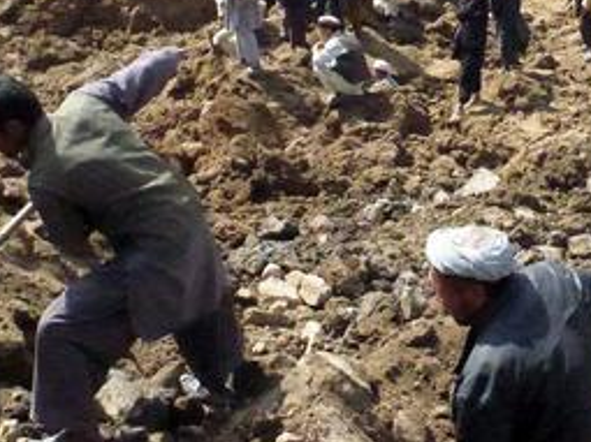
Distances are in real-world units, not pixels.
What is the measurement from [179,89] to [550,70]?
11.6 ft

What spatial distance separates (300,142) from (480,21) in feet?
6.48

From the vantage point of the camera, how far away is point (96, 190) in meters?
4.46

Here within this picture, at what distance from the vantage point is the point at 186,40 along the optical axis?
13729 millimetres

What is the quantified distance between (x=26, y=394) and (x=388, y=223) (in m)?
3.40

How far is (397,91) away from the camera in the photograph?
434 inches

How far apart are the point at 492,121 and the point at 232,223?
3005 mm

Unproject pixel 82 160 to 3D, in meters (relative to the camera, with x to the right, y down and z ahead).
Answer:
(-0.72, -0.21, 4.43)

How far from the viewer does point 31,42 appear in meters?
14.1

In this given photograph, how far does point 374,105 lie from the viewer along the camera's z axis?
1081 centimetres

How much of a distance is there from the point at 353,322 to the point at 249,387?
138 cm

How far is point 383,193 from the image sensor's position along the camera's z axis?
8994 millimetres

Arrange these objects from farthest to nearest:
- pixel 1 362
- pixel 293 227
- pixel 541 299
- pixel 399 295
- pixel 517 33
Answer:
pixel 517 33, pixel 293 227, pixel 399 295, pixel 1 362, pixel 541 299

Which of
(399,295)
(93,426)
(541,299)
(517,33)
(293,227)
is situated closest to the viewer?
(541,299)

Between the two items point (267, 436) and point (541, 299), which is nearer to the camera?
point (541, 299)

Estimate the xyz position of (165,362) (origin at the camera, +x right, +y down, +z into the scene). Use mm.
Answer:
(-560, 618, 5679)

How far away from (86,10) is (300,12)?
3.53m

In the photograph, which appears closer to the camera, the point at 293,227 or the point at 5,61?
the point at 293,227

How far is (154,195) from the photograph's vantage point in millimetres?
4509

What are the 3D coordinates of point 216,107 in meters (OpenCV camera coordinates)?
(-0.63, -0.92, 10.31)

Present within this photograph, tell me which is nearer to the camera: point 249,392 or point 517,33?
point 249,392

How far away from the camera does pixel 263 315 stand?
6.36 m

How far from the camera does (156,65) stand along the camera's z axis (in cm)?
494
